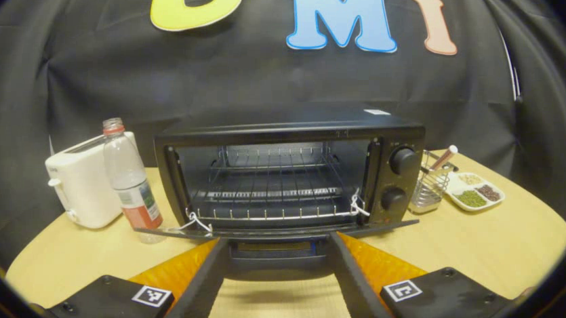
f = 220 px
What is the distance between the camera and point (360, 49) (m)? Roughly 0.539 meters.
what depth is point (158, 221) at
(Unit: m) Roughly 0.316 meters.
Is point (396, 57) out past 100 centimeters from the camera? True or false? False.
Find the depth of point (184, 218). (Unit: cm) Roughly 29.8 centimeters.
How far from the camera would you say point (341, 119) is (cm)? Roughly 27.3 centimeters.
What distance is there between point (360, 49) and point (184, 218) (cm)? Roughly 65.4 centimeters.
